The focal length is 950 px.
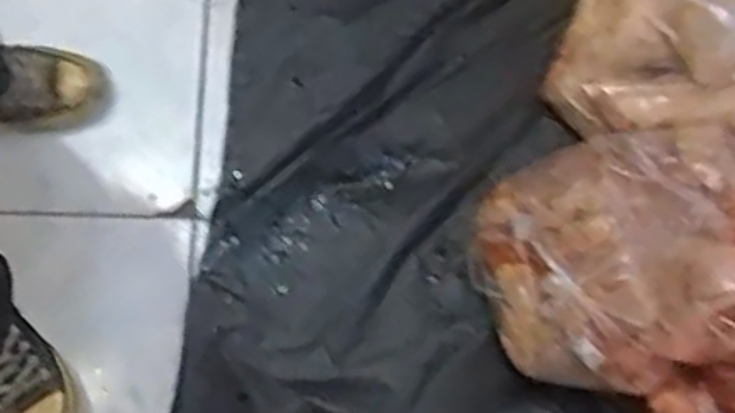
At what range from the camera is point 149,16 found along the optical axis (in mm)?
1161

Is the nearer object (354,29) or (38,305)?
(38,305)

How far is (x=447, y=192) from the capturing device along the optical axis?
3.590ft

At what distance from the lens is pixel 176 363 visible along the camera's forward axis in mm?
1059

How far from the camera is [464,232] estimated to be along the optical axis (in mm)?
1071

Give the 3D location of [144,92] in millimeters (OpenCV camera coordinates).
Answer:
(-266, -137, 1134)

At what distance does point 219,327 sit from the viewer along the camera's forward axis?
1.07 metres

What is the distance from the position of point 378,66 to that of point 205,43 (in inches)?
8.40

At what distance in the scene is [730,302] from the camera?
91.3cm

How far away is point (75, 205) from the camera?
1.09 meters

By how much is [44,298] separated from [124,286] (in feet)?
0.29

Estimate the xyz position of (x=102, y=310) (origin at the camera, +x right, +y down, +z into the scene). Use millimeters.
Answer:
(-301, 118, 1068)

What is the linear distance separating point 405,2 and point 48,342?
583 mm

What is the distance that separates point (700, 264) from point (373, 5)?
504mm

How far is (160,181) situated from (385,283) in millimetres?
288

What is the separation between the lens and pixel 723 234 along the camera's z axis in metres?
0.98

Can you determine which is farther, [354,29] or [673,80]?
[354,29]

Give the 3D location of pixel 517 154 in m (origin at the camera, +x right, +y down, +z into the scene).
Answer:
(0.171, -0.059, 1.088)

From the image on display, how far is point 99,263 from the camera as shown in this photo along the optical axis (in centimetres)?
107.7

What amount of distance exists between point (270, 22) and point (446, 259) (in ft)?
1.21
